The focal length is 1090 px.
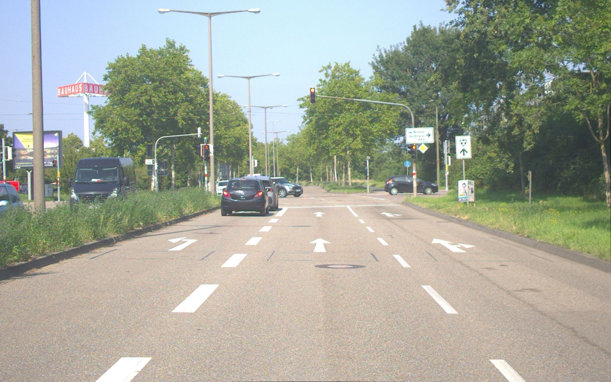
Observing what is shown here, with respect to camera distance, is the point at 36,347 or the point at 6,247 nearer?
the point at 36,347

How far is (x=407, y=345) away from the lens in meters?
9.79

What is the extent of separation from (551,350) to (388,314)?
2713 mm

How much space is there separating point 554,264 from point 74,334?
10629mm

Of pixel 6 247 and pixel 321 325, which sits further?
pixel 6 247

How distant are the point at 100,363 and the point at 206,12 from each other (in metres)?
49.7

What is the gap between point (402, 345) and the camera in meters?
9.83

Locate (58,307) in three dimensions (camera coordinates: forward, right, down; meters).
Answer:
(12.27, -2.76, 1.35)

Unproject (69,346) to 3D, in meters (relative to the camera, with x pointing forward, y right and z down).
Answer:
(9.57, -2.06, 1.39)

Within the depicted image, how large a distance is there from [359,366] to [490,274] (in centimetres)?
830

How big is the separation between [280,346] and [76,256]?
10.6 metres

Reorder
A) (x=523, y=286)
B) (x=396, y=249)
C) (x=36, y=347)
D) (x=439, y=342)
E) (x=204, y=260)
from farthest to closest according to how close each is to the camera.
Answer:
1. (x=396, y=249)
2. (x=204, y=260)
3. (x=523, y=286)
4. (x=439, y=342)
5. (x=36, y=347)

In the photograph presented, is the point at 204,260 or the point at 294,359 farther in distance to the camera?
the point at 204,260

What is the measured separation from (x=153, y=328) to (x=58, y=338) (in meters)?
1.13

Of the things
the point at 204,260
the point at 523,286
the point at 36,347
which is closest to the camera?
the point at 36,347

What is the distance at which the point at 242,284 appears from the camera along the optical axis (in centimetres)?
1511

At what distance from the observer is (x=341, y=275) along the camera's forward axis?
1663cm

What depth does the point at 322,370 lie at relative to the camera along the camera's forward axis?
857cm

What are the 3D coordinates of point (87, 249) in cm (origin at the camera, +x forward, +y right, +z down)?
(2046, -406, 116)

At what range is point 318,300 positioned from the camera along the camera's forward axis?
521 inches

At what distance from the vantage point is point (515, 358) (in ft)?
30.2

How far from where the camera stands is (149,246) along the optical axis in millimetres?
22927

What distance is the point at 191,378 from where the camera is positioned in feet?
26.9
